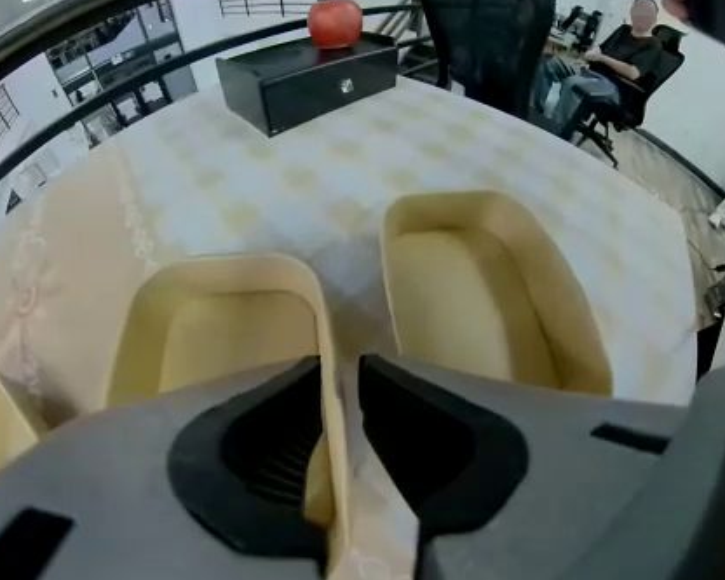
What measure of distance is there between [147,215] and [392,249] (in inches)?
9.65

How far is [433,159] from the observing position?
26.1 centimetres

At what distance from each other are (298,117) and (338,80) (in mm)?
76

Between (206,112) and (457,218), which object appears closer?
(457,218)

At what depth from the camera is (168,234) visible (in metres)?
0.202

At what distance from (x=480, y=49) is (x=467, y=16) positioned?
0.105m

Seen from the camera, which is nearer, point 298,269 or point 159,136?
point 298,269

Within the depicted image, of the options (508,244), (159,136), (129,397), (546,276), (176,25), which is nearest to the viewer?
(129,397)

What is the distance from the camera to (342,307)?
7.18 inches

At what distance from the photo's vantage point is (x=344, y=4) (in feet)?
0.728

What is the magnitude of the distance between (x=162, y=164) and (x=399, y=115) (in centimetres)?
32.1

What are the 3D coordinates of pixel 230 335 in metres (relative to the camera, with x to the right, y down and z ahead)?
(-0.083, 0.032, 0.161)

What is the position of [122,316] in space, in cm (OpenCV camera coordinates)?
(-18.6, 3.1, 16.5)

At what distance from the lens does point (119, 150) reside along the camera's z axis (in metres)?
0.263

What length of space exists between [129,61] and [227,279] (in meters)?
7.613

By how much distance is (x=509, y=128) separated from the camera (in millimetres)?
304

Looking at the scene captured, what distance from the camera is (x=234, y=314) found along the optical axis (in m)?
0.167

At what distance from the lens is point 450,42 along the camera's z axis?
59.2cm

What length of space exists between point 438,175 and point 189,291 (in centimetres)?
24.8

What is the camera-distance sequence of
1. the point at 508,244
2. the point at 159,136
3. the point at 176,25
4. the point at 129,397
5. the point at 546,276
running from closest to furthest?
the point at 129,397 < the point at 546,276 < the point at 508,244 < the point at 159,136 < the point at 176,25

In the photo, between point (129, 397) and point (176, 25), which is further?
point (176, 25)

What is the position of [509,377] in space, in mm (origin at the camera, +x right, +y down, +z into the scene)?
(93, 59, 161)

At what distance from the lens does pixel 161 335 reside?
151 millimetres
